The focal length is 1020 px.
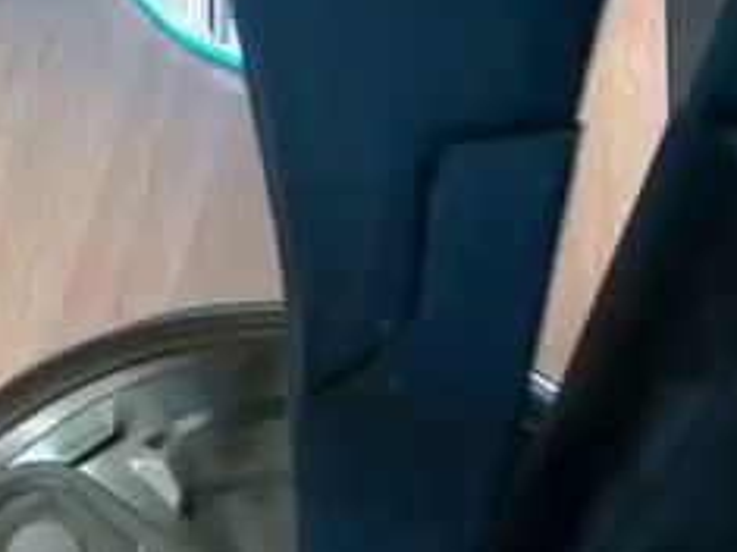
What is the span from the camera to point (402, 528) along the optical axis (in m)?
0.07

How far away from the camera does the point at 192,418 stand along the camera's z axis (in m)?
0.09

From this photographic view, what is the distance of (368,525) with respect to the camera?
66 mm

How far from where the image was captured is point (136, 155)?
155 mm

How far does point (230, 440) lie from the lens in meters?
0.09

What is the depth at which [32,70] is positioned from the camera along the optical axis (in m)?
0.16

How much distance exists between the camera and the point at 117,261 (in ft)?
0.48

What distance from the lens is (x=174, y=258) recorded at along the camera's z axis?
14.9 cm

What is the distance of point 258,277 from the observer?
0.490 feet
